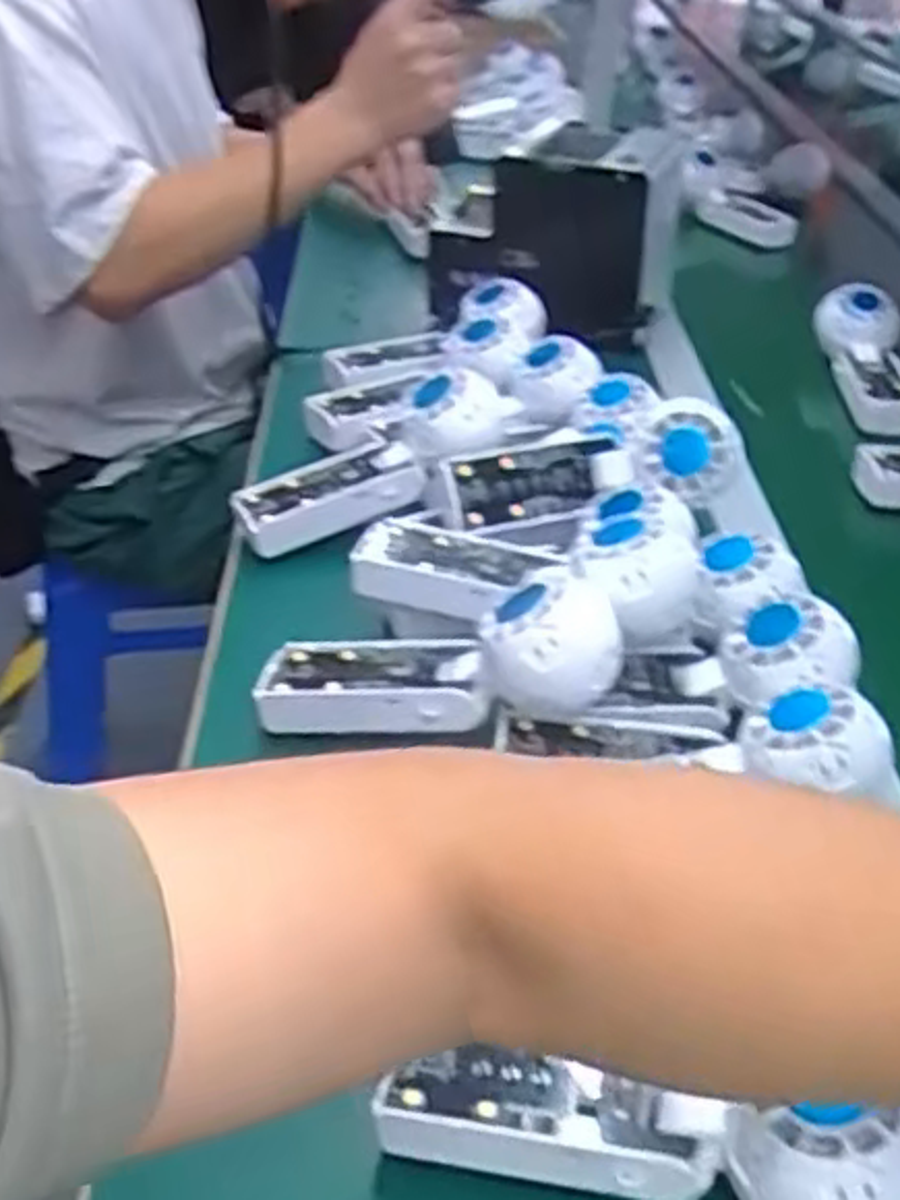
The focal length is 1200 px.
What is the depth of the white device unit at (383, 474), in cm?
72.6
